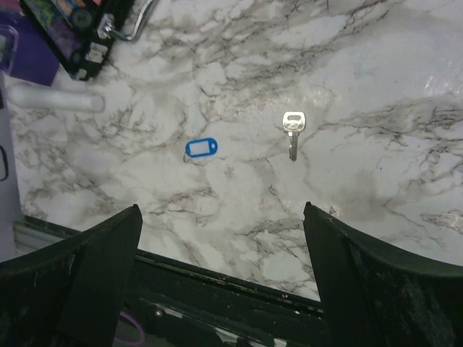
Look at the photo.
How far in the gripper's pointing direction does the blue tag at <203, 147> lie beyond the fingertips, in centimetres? 18.4 centimetres
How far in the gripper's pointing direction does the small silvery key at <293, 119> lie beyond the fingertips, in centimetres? 16.2 centimetres
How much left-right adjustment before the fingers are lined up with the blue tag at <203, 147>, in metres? Left 0.031 metres
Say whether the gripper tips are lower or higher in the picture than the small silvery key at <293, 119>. Lower
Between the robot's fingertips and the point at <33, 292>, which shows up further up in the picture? The robot's fingertips
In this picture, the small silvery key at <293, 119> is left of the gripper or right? Right
